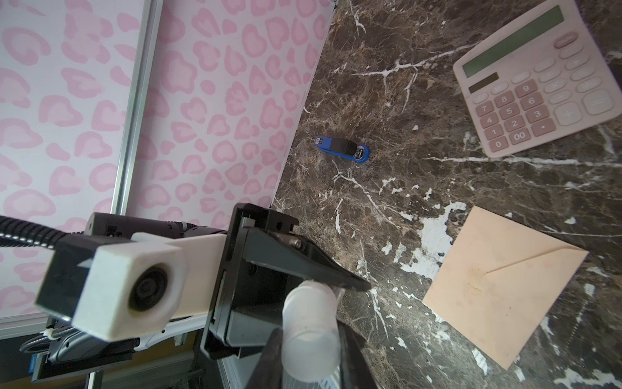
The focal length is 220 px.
The calculator: offset from the fingertips, in the hand frame? Answer: Go 0.284 m right, 0.080 m up and 0.229 m forward.
Is the white translucent plastic cylinder left or right of the gripper, and by how much? Answer: Roughly 0.002 m right for the white translucent plastic cylinder.
